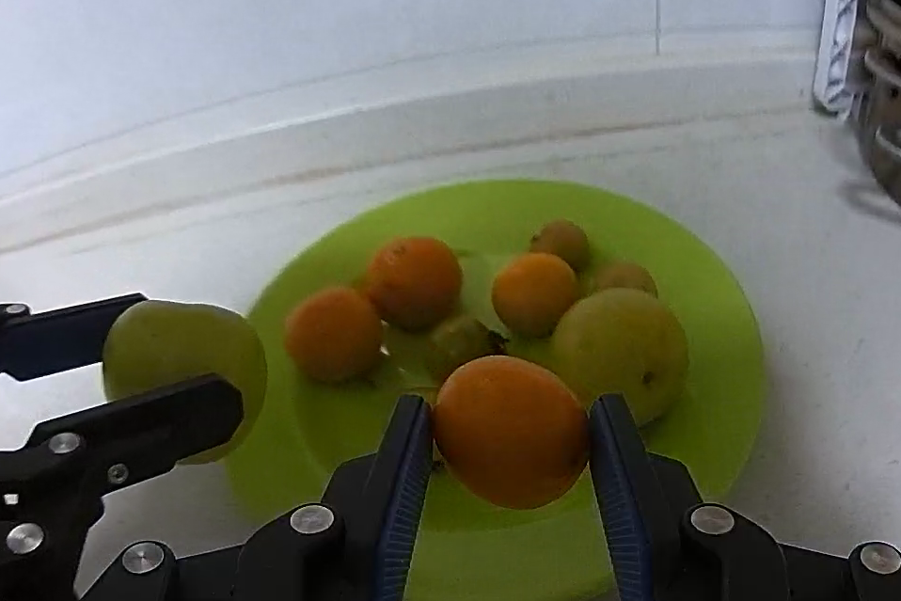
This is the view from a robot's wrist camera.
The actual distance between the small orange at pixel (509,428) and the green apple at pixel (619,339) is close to 0.080 meters.
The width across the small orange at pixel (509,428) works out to 0.034 meters.
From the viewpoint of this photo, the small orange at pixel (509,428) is 0.109 meters away.
